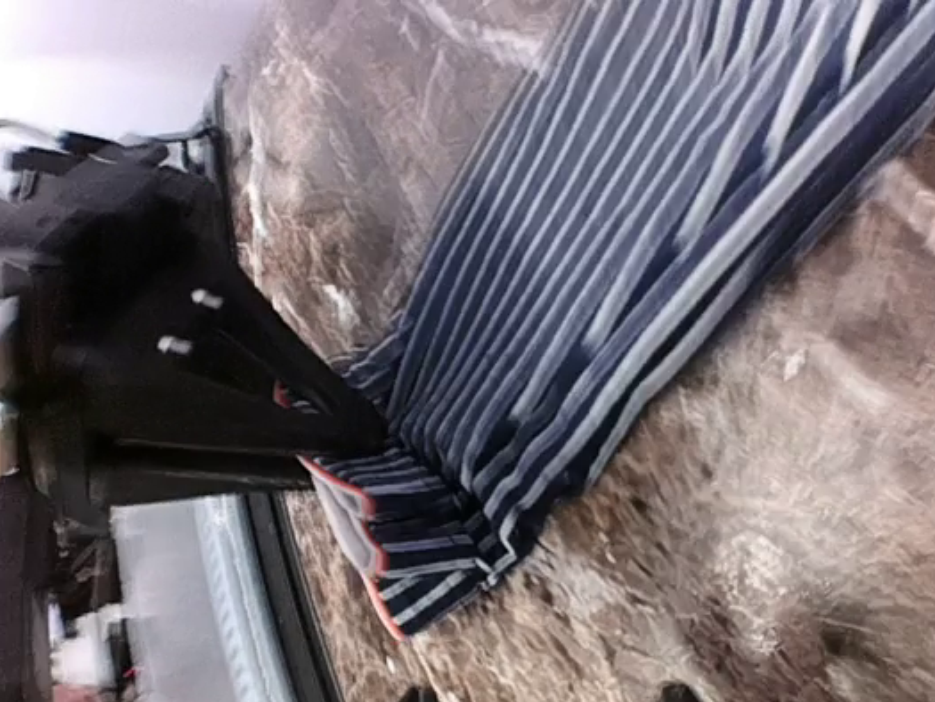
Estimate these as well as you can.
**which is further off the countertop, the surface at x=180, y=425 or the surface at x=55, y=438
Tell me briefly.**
It's the surface at x=55, y=438.

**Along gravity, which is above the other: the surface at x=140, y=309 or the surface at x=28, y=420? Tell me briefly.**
The surface at x=28, y=420 is higher.

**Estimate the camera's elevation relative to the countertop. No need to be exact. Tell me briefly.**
It's 106 mm up.

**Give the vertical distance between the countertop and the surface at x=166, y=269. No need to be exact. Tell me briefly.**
Its height is 77 mm.

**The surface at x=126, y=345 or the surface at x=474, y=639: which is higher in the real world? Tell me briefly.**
The surface at x=126, y=345 is higher.

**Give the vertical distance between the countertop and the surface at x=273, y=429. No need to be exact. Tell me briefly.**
It's 49 mm up.

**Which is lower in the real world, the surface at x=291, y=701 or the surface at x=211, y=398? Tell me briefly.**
The surface at x=291, y=701 is lower.

